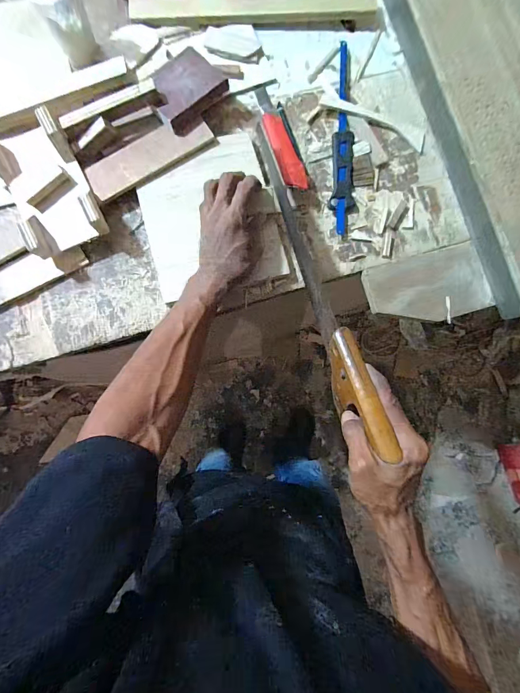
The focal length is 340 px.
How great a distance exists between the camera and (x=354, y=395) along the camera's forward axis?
1.110ft

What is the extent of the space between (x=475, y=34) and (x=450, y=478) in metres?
1.36

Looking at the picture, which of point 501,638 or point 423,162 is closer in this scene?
point 423,162

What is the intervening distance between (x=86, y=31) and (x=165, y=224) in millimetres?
276

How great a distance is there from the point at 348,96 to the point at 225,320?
882 millimetres

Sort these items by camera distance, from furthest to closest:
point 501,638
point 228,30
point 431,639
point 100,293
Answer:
point 501,638 > point 228,30 > point 100,293 > point 431,639

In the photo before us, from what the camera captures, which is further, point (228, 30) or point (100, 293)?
point (228, 30)

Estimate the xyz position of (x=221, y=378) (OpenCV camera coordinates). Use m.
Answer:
(-0.150, 0.124, 1.317)

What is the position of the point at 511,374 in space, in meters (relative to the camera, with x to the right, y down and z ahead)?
(0.996, 0.113, 1.348)

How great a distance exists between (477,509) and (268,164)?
145.9cm

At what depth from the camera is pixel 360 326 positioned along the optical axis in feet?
4.43

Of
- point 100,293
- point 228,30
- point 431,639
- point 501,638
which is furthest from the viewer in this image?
point 501,638

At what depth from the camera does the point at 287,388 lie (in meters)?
1.31

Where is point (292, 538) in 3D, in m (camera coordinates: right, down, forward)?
(0.040, 0.237, 0.419)

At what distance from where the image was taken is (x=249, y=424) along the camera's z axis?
1.30 meters

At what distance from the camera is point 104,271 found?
0.46 meters

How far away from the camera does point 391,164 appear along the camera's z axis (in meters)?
0.51

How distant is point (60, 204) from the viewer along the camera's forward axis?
1.459 ft

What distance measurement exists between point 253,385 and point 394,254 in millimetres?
904

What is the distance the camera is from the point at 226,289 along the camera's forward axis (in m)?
0.40

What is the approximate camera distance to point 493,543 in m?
1.31

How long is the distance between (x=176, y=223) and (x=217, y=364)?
883 mm
